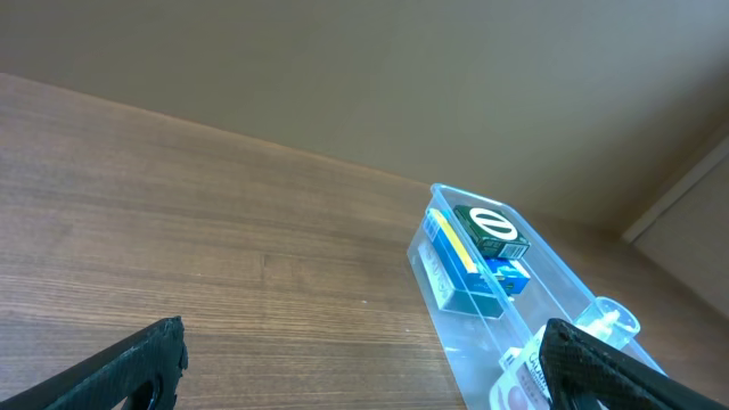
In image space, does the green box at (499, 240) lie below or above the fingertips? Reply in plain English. The green box at (499, 240) appears above the fingertips in the image.
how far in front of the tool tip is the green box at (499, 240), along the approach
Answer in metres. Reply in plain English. The forward distance from the fingertips along the gripper's axis to the green box at (499, 240) is 0.257 metres.
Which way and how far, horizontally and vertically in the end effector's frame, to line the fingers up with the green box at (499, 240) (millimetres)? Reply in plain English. To line the gripper up with the green box at (499, 240) in its own frame, it should move 138 millimetres right and 128 millimetres down.
